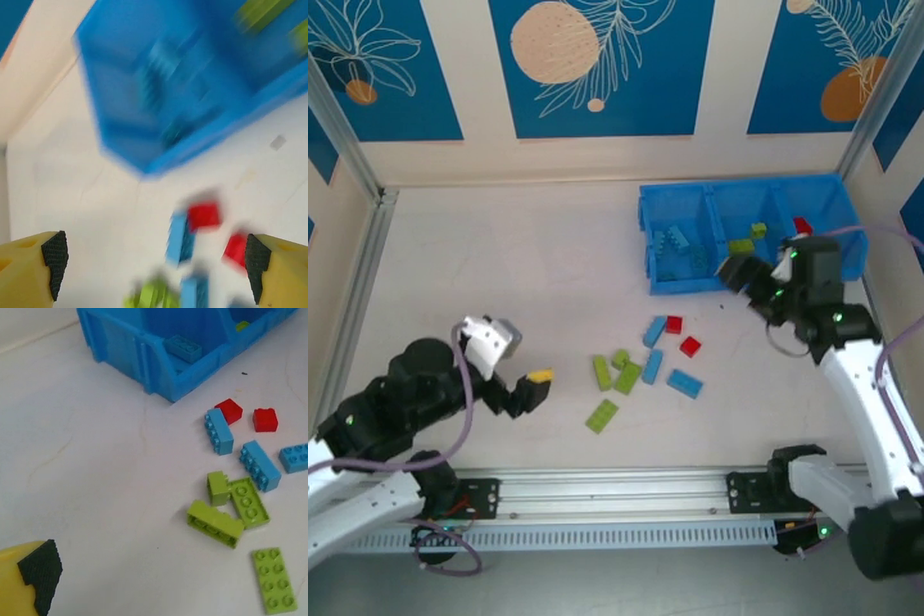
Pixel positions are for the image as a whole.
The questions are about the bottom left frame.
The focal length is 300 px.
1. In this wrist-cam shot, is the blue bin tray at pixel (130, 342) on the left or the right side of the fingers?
left
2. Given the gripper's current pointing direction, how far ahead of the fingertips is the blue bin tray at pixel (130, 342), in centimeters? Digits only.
40.2
